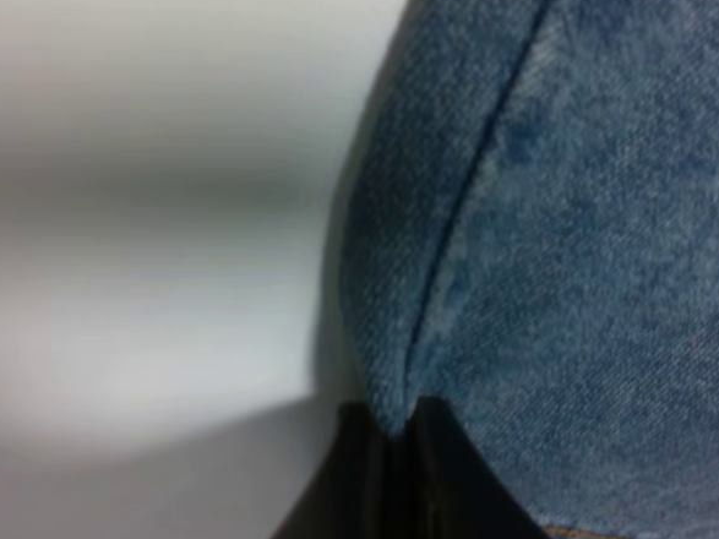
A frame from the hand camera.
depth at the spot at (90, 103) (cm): 8.9
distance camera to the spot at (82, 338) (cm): 10.7
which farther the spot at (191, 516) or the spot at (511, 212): spot at (191, 516)
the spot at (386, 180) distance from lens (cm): 10.1
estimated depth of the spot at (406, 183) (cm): 10.1
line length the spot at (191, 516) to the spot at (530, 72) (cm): 9.2
